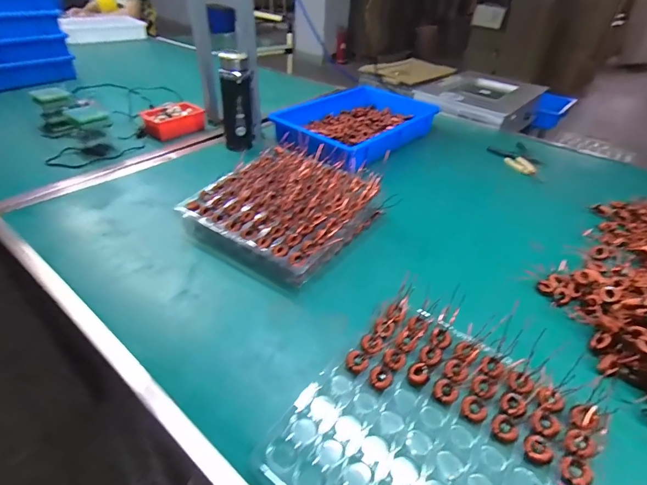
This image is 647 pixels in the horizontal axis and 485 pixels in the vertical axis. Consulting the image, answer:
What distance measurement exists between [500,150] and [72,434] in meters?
1.57

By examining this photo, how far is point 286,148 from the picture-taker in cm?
76.6

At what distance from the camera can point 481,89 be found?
4.549ft

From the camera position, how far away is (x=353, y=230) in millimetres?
644

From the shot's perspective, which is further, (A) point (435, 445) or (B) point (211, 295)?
(B) point (211, 295)

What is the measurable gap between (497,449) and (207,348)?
355 mm

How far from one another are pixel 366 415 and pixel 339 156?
50.9cm

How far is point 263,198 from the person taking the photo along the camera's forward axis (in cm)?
64.5

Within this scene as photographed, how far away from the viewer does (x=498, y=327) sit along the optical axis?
460 millimetres

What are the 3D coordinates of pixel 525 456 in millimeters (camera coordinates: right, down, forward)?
(210, 223, 367)

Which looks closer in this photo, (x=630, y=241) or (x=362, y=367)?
(x=362, y=367)

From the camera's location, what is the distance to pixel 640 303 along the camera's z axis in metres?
0.47

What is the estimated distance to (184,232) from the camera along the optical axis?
63.5 cm

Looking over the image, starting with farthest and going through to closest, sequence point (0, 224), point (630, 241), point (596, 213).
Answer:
point (596, 213)
point (630, 241)
point (0, 224)

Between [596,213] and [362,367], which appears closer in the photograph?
[362,367]

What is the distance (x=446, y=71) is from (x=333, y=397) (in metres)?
1.61

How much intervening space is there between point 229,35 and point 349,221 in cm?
66.9

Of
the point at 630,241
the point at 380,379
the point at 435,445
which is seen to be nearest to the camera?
the point at 435,445

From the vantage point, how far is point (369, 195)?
64.9 centimetres

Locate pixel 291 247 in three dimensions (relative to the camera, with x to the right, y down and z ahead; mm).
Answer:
(-50, 7, 559)

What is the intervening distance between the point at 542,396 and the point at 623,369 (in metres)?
0.15

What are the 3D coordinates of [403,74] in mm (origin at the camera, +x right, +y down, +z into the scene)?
(349, -728, 1532)

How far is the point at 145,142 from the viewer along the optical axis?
96.5 centimetres
